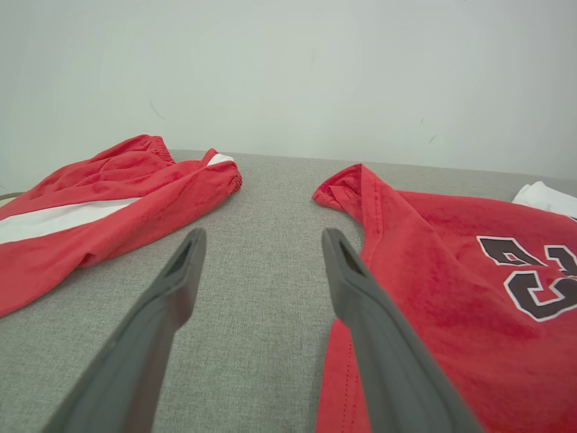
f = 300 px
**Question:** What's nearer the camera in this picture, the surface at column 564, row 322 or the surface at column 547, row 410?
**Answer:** The surface at column 547, row 410.

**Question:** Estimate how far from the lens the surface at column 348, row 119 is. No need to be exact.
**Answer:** 59 cm.

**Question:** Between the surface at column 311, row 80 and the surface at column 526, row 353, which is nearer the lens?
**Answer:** The surface at column 526, row 353.

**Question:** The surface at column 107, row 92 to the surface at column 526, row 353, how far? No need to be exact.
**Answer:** 69 cm.

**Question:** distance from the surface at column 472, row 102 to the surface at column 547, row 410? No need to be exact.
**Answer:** 57 cm.

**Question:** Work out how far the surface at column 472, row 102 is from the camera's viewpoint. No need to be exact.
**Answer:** 58 cm.

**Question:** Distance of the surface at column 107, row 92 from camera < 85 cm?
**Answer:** Yes.

